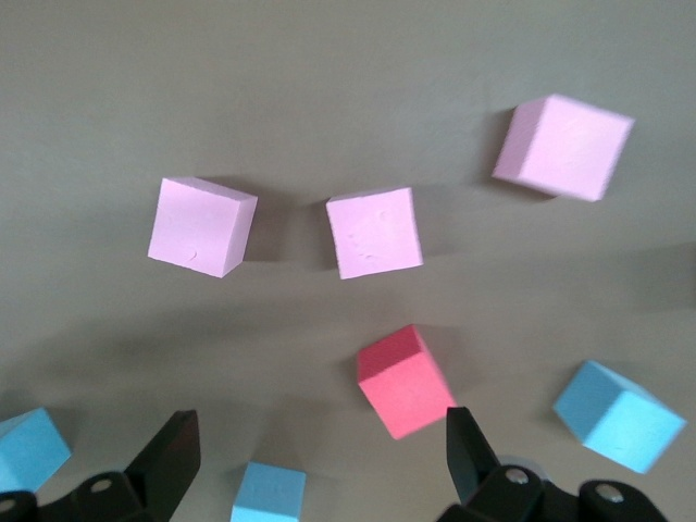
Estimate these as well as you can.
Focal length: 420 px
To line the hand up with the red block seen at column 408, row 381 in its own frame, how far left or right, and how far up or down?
5.9cm right; 5.7cm down
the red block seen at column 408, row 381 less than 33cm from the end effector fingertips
yep
